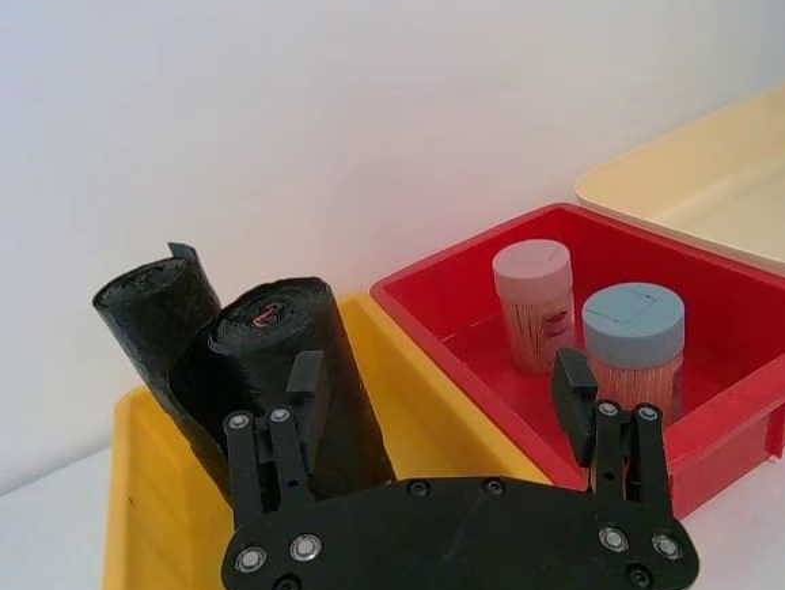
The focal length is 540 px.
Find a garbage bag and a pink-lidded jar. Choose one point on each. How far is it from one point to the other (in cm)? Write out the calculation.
Garbage bag: pixel (269, 354), depth ≈ 17.6 cm
Pink-lidded jar: pixel (534, 309), depth ≈ 32.9 cm
Gap in the image plane ≈ 11.6 cm
Depth gap = 32.9 - 17.6 = 15.3 cm
Straight-line distance = √(gap in the image plane² + depth gap²) = √(11.6² + 15.3²) = 19.2 cm
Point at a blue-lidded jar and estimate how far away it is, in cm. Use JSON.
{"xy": [633, 343], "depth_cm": 25.0}
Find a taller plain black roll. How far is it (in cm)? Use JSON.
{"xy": [150, 316], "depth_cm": 23.8}
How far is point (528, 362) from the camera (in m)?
0.360
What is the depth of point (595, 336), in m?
0.264
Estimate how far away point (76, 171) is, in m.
0.343
